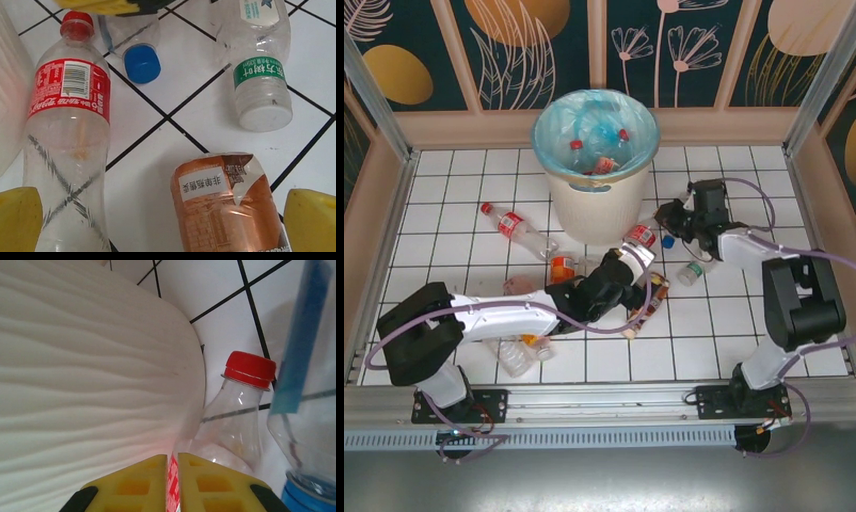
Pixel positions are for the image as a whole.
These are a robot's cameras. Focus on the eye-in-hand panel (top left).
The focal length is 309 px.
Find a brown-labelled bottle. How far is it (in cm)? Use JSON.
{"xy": [229, 213], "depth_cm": 16.3}
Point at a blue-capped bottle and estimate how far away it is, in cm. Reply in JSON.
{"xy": [142, 64], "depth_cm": 26.0}
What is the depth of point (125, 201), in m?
0.23
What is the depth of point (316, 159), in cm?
23.7
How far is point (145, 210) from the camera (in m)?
0.23
